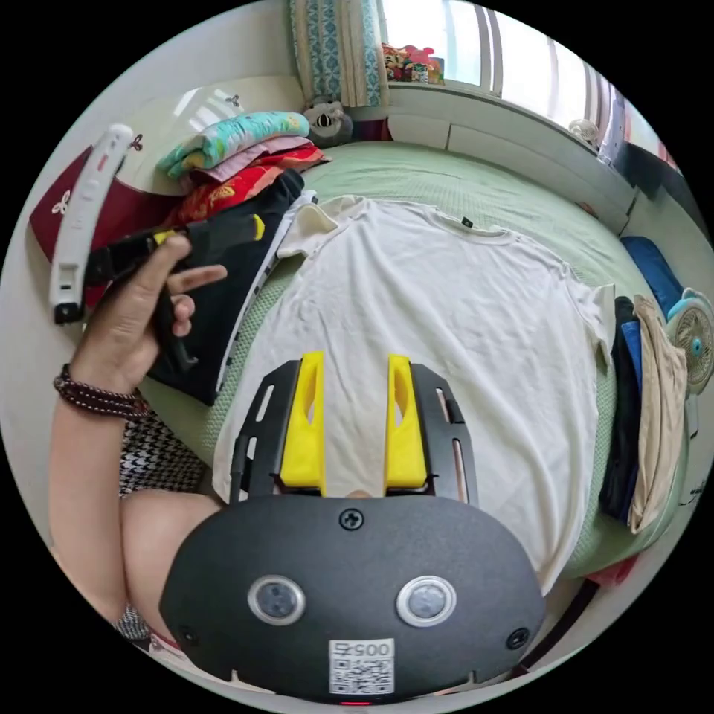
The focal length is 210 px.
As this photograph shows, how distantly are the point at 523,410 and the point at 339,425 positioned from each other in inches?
9.26

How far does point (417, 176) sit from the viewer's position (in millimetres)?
555

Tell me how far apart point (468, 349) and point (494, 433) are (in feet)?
0.371

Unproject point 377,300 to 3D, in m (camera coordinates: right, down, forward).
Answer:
(0.024, -0.089, 0.296)

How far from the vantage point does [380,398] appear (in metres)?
0.241

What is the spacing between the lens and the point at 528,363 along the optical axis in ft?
0.783

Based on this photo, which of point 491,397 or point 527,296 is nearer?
point 491,397

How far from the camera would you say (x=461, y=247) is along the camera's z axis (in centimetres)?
34.1

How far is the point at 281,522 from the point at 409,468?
1.67 inches

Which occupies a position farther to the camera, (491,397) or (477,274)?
(477,274)

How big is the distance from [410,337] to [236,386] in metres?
0.252

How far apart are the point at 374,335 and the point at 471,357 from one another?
0.439 ft

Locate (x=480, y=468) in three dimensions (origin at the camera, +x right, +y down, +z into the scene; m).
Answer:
(0.132, 0.118, 0.192)

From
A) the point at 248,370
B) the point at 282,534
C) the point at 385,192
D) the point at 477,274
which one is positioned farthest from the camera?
the point at 385,192

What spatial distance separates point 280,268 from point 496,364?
37.9 centimetres

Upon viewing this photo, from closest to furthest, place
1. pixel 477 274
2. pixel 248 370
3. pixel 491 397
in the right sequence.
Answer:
pixel 491 397
pixel 248 370
pixel 477 274

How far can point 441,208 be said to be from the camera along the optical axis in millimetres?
412

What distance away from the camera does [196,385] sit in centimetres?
24.1

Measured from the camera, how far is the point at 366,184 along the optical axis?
0.522 metres

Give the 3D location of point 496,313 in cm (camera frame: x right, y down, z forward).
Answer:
(20.9, -7.4, 27.7)

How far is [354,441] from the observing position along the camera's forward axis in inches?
8.83

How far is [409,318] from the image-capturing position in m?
0.281
